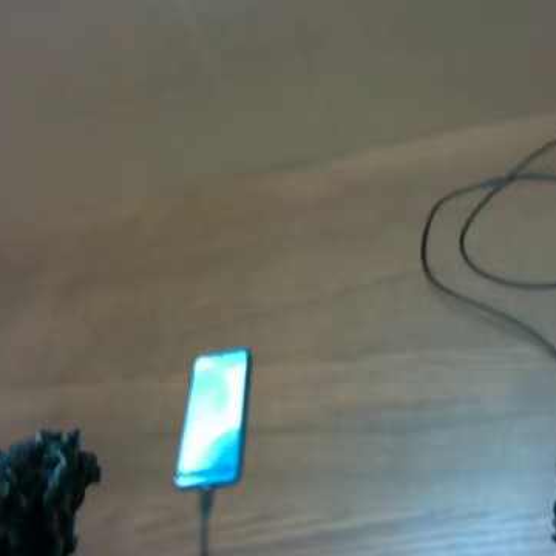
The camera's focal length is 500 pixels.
the phone span: 0.16 metres
